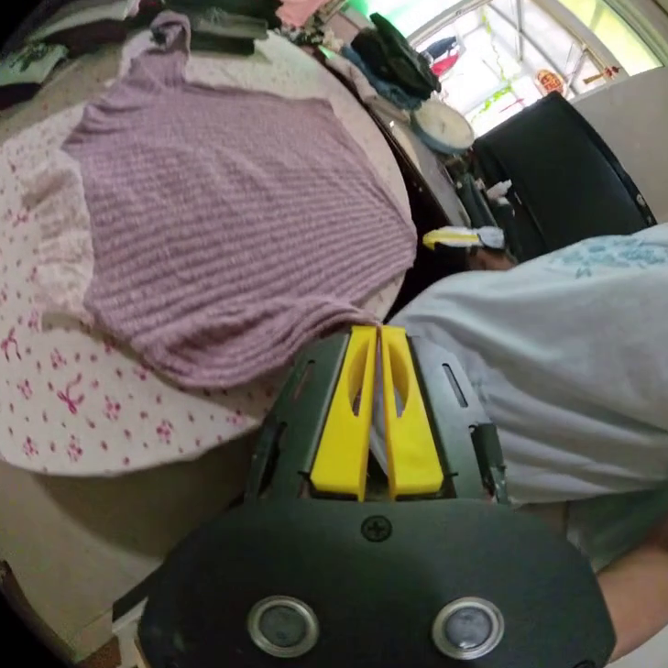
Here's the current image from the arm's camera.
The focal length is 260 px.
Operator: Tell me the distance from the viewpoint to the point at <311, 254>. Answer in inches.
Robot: 15.2
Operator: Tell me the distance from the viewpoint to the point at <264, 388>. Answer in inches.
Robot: 11.3
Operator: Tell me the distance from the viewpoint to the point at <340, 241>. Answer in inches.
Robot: 17.1
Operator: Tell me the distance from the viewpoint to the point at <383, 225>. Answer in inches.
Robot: 21.0
